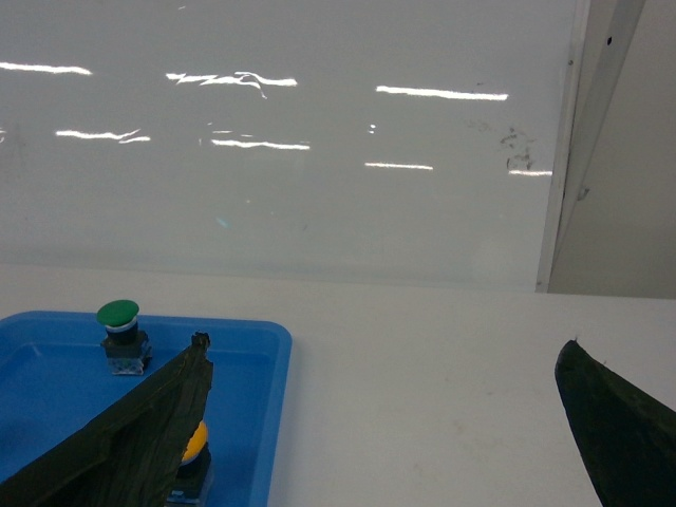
What's the z-distance of the surface at (230, 397) from the camera, in meters?

~0.420 m

In this picture, how far from the camera is the surface at (477, 279), in meters?

~0.644 m

Need depth of the surface at (333, 479) from the camera. Give it in meters.

~0.358 m

What's the depth to the surface at (196, 267), in meters?

~0.639 m

Estimate depth: the surface at (499, 244). Give it in meters.

~0.634 m

Taking depth into account, what's the distance between the surface at (196, 267) and the surface at (477, 279), in meters?

~0.422 m

Next, the distance between the surface at (210, 35) and the surface at (241, 130). Give it in meters.

~0.128 m

What distance is the surface at (210, 35) from the camera at, in meters?

~0.571 m

